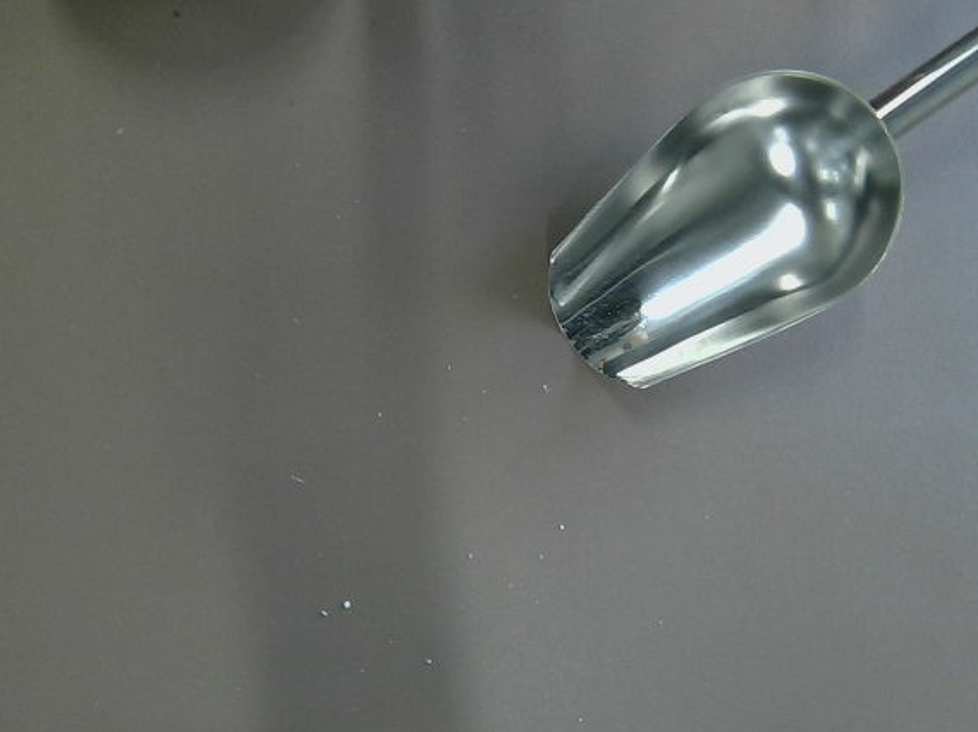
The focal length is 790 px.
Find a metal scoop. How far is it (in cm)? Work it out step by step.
Location: (731, 229)
Edges: (764, 72), (884, 252)
Size in pixels = √((884 − 764)² + (252 − 72)²) = 216 px
Real size ≈ 8.7 cm
Depth = focal length × real size ÷ size in pixels = 790 × 8.7 ÷ 216 = 31.8 cm
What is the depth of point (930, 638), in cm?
35.7
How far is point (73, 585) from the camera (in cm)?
35.8
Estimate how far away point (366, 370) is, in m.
0.356
